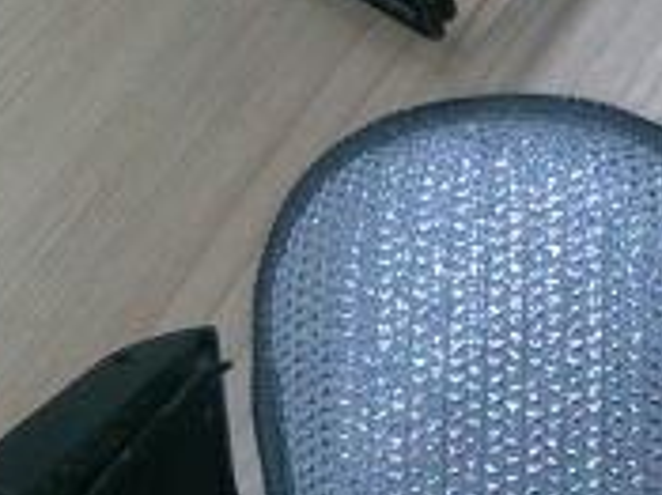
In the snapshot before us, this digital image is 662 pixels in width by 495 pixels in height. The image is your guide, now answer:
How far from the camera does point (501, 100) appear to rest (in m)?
0.161

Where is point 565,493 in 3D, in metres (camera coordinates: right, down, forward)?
(0.040, 0.043, 0.135)

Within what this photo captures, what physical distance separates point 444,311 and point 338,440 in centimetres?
3.1

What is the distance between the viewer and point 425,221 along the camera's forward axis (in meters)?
0.156

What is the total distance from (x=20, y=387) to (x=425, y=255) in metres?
0.101

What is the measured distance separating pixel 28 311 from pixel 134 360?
0.414 ft

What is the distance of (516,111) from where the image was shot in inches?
6.23

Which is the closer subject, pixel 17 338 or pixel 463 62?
pixel 463 62

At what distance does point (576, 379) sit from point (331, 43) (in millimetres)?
96

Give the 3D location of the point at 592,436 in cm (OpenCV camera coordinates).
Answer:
(4.5, 3.3, 13.6)

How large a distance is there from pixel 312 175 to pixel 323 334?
0.033m

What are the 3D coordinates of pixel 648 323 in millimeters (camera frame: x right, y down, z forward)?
(57, 13, 139)

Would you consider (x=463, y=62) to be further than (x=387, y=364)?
Yes

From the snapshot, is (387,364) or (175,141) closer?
(387,364)

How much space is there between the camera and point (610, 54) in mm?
168

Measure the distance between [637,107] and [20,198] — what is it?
142 millimetres

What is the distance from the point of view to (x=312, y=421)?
155mm

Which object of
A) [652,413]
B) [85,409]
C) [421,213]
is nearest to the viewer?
[85,409]

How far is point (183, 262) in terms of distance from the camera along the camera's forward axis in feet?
0.628

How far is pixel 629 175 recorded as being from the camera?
0.147 meters

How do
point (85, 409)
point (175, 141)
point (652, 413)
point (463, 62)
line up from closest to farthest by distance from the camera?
point (85, 409) < point (652, 413) < point (463, 62) < point (175, 141)

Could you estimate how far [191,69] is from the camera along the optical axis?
0.665ft

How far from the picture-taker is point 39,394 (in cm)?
19.6
